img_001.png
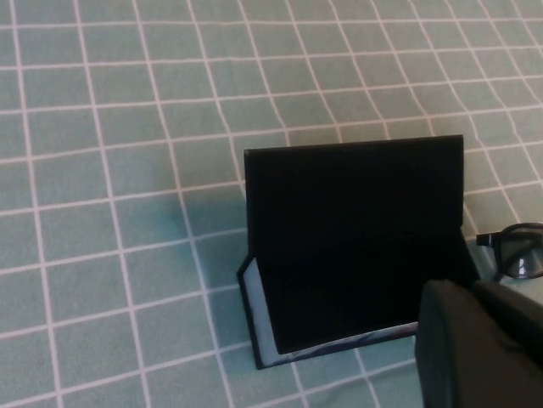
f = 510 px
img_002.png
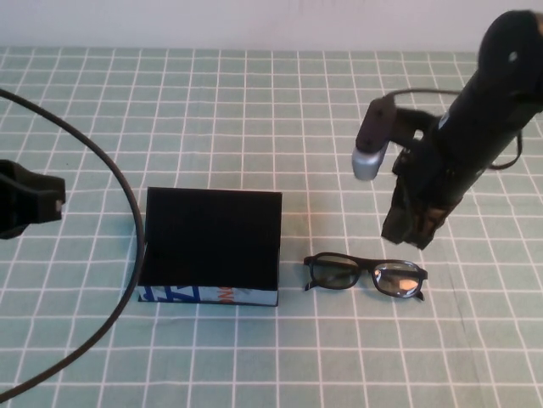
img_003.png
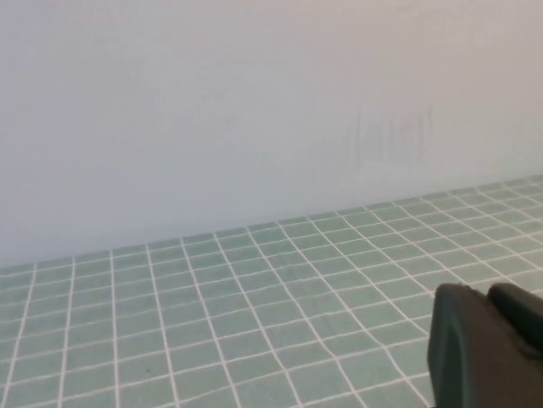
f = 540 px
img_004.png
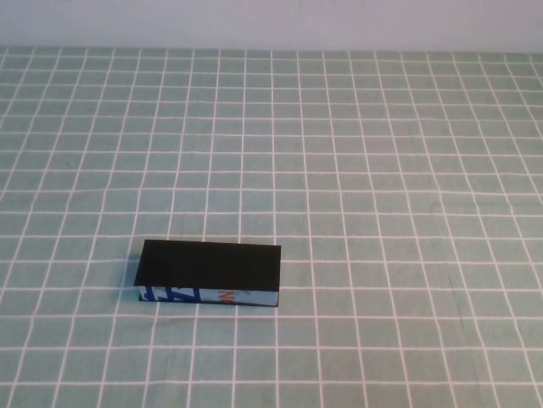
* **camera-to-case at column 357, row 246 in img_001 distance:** 13.6 inches
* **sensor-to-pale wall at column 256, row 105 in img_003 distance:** 29.5 inches
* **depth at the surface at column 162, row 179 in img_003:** 29.8 inches
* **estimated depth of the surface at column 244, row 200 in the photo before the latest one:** 31.7 inches
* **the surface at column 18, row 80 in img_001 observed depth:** 15.7 inches
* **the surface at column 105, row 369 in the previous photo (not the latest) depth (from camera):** 20.4 inches
